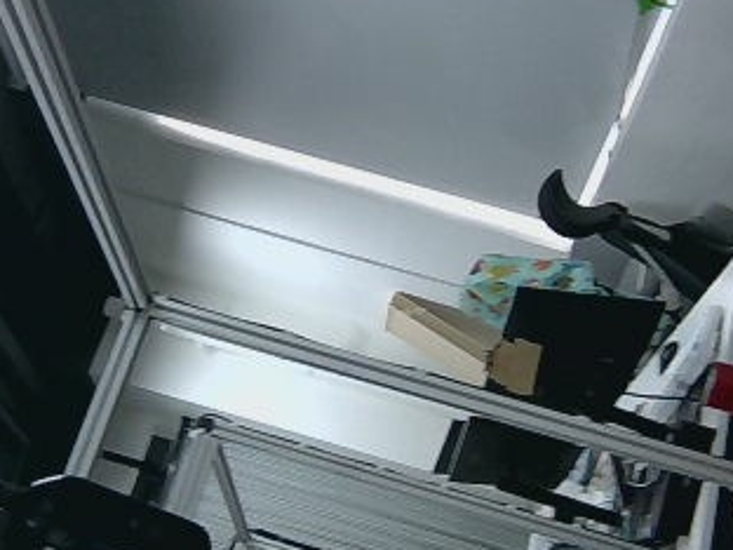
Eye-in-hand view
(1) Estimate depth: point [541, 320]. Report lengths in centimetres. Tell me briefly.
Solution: Point [541, 320] sits about 233 centimeters away.
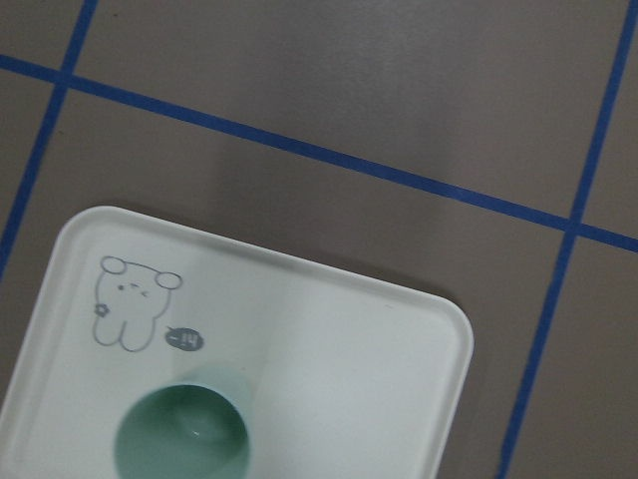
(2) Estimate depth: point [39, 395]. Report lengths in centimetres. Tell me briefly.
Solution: Point [39, 395] sits about 33 centimeters away.
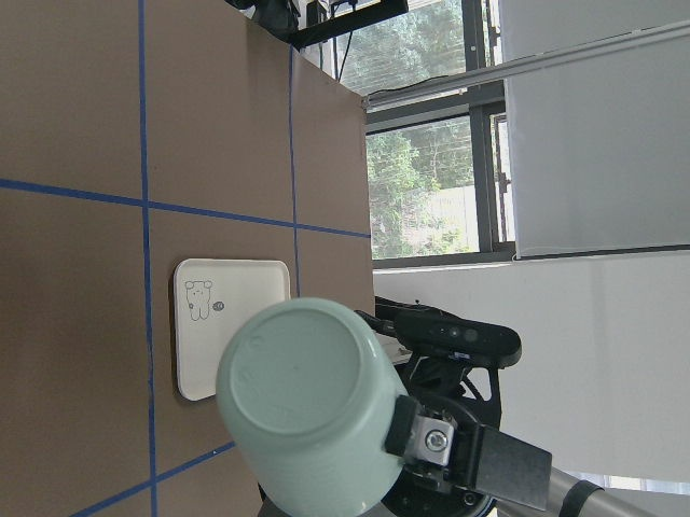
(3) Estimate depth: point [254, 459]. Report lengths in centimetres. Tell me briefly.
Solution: Point [254, 459] sits about 22 centimeters away.
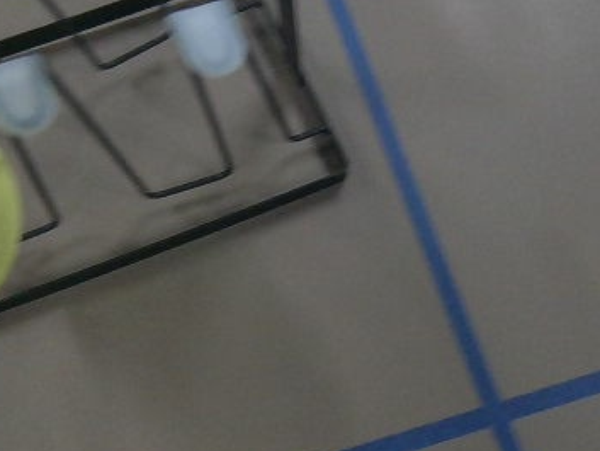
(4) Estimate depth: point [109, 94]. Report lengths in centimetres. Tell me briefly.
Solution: Point [109, 94] sits about 42 centimeters away.
